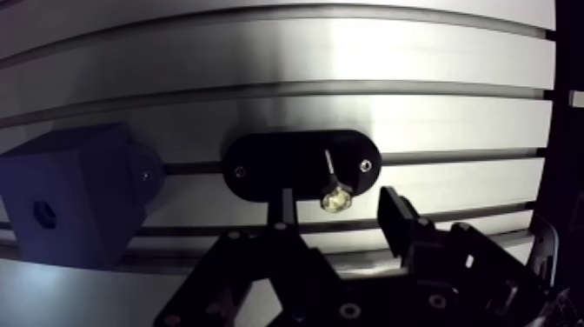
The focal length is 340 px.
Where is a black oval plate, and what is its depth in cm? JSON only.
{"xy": [287, 165], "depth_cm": 20.9}
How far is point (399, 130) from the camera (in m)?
0.215
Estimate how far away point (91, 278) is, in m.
0.247
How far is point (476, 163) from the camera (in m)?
0.224
